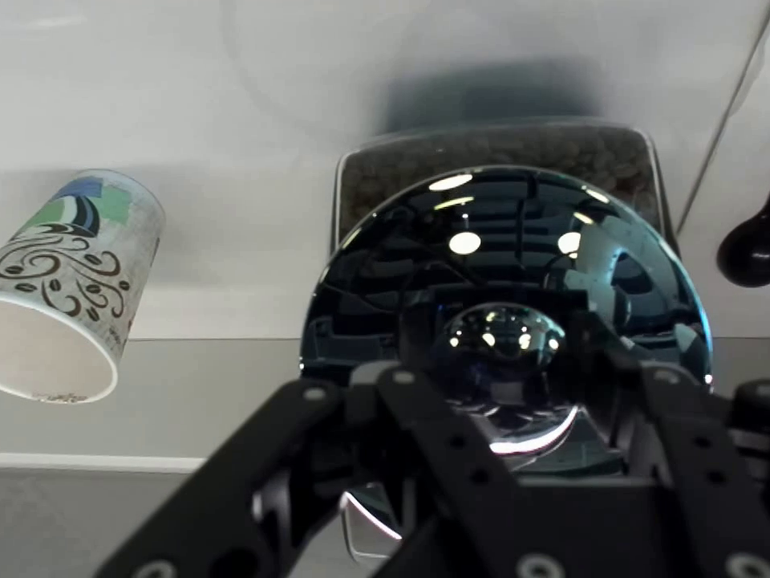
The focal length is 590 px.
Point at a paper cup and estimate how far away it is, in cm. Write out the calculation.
Position in the image: (62, 272)
Opposite edges: (12, 236), (122, 354)
Apparent size = √((122 − 12)² + (354 − 236)²) = 161 px
Real size ≈ 8.0 cm
Distance = focal length × real size / apparent size = 590 × 8.0 / 161 = 29.3 cm
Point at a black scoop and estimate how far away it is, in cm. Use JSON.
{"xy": [762, 244], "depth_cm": 33.9}
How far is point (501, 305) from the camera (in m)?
0.183
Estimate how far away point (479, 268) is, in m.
0.186
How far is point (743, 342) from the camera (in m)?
0.407
